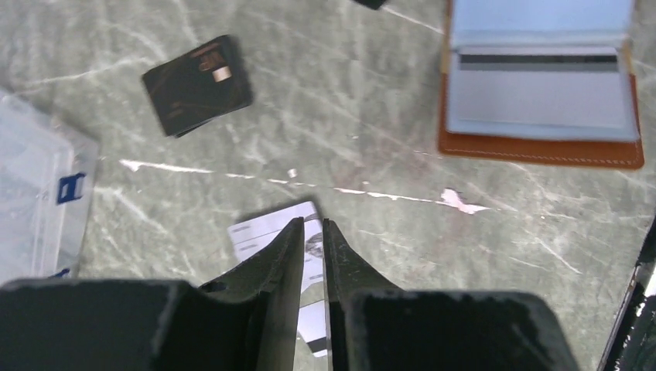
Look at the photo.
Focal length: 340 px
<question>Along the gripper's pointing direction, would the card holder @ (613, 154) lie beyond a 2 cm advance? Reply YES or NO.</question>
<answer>YES</answer>
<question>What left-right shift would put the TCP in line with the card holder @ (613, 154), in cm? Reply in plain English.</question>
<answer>For the card holder @ (613, 154): 15.6 cm right.</answer>
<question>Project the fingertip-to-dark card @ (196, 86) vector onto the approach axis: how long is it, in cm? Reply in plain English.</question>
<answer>Approx. 15.3 cm.</answer>
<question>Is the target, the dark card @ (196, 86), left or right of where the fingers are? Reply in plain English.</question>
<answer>Looks like left.</answer>
